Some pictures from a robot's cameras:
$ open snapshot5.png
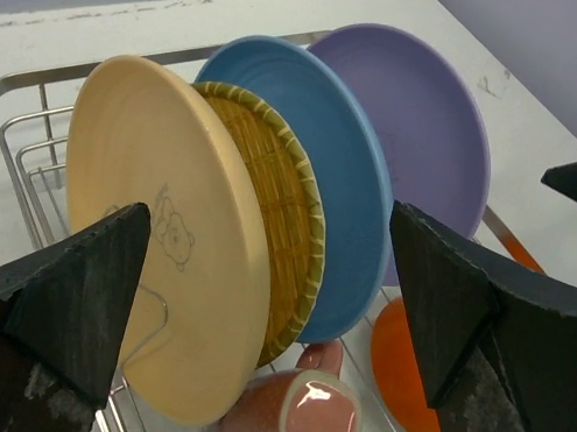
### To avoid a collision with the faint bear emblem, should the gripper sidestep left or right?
right

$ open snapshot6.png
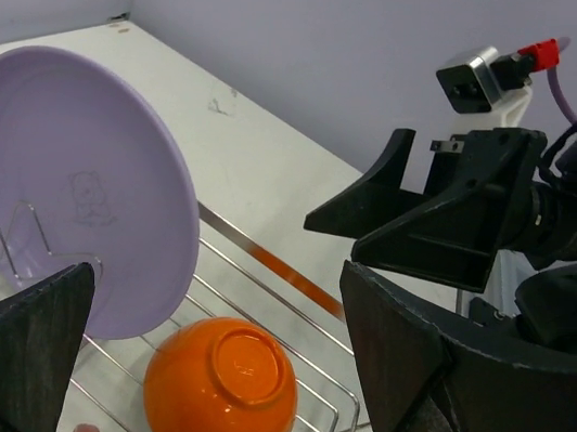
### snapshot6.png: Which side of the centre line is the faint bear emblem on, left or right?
left

